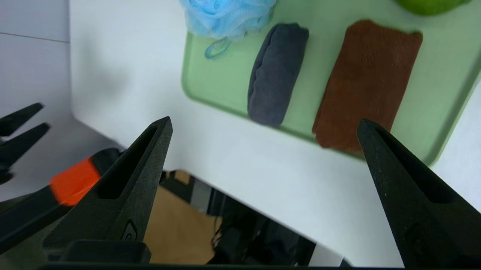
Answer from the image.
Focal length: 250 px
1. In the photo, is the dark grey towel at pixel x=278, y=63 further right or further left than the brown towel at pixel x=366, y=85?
Left
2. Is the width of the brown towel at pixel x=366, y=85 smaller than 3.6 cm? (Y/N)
N
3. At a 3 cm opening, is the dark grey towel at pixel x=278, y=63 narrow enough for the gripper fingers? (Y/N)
N
